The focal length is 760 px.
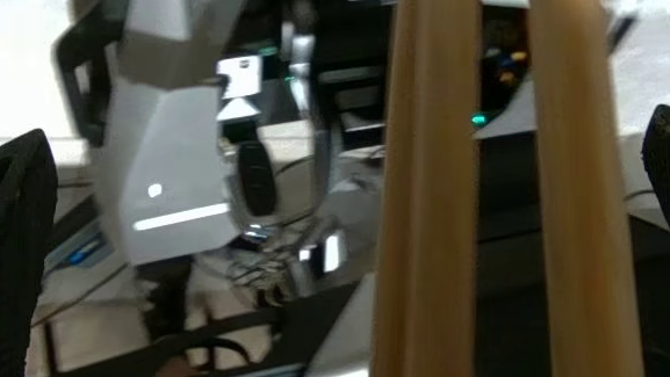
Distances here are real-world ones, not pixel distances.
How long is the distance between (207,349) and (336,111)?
394mm

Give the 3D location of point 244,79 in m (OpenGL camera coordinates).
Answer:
(-0.088, 0.104, -0.713)

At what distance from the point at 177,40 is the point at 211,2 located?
49mm

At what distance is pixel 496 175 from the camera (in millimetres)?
534

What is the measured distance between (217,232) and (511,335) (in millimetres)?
487

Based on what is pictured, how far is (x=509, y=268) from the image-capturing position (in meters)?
0.460

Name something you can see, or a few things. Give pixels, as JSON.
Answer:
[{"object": "chopsticks", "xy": [444, 239]}]

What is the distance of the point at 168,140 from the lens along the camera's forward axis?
697 mm

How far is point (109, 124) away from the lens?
2.252ft

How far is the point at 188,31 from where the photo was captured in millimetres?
584

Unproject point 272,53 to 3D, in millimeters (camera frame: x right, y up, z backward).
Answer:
(-61, 127, -709)

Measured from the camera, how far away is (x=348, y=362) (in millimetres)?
413

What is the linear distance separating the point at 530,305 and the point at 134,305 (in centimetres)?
113.6

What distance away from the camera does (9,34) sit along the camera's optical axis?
2.782 ft

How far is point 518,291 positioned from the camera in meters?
0.447
